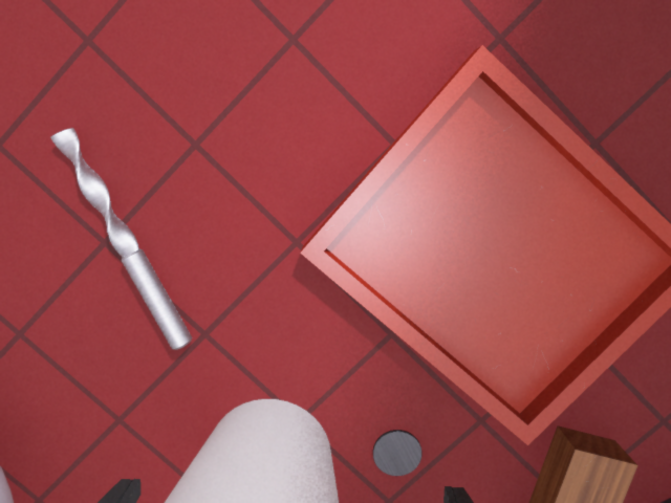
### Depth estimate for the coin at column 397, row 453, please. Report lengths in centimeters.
about 23.8 centimeters

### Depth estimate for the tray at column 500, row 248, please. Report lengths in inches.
about 8.7 inches

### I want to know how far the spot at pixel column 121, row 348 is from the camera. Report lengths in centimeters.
about 23.3 centimeters

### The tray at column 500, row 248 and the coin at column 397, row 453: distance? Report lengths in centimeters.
about 9.5 centimeters

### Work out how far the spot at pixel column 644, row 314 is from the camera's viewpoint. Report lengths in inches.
about 8.4 inches

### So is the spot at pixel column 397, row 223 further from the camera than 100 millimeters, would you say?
yes

